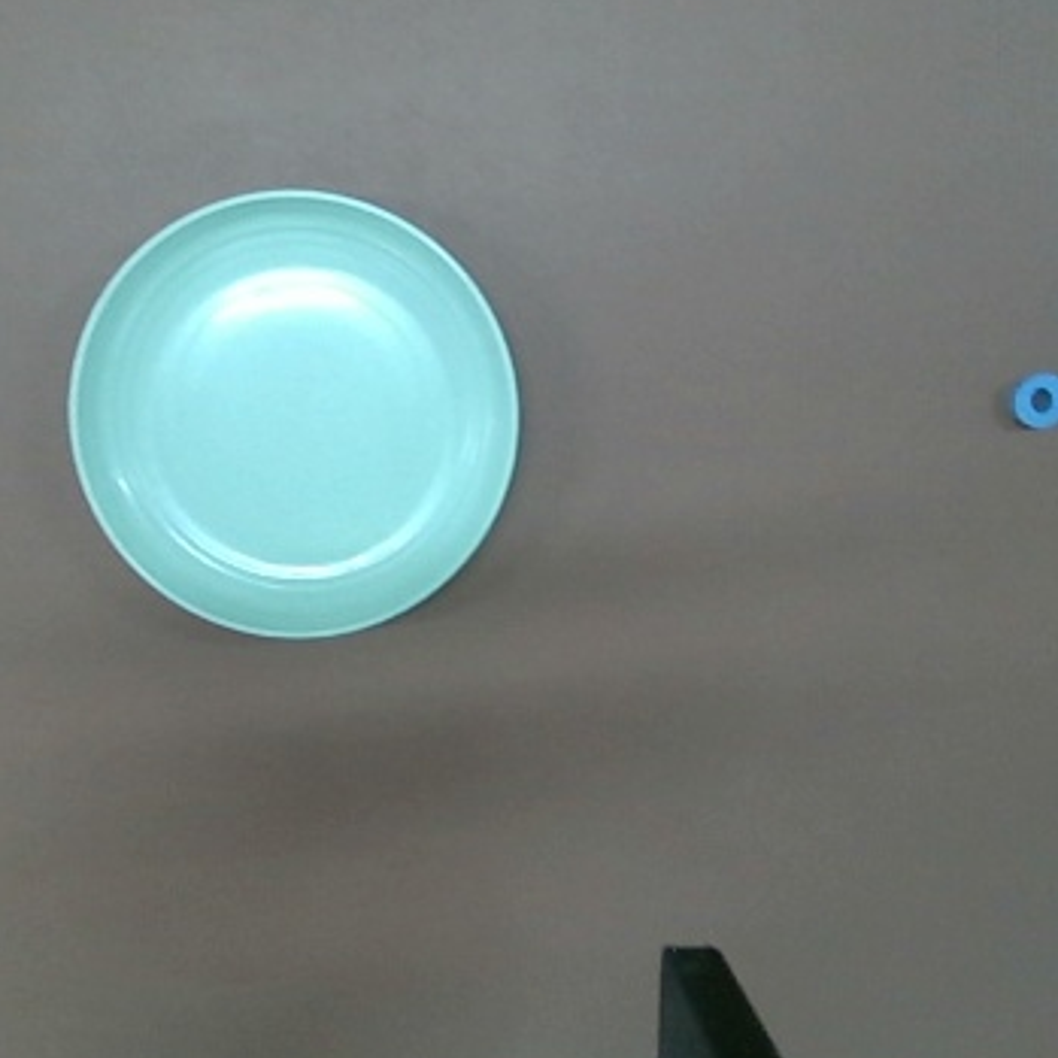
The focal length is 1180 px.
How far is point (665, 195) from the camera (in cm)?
52.5
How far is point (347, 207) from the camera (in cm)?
50.0
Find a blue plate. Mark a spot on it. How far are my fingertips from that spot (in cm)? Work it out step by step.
Where the fingertips would meet: at (317, 972), depth ~ 16.4 cm
Blue plate: at (292, 371), depth ~ 53.4 cm
Forward = object depth - fingertip depth = 53.4 - 16.4 = 37.0 cm
Right of the fingertips ~ -3.5 cm
Down from the fingertips ~ -13.4 cm
Straight-line distance = sqrt(forward**2 + right**2 + down**2) = sqrt(37.0**2 + (-3.5)**2 + (-13.4)**2) = 39.5 cm
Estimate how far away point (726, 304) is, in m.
0.53
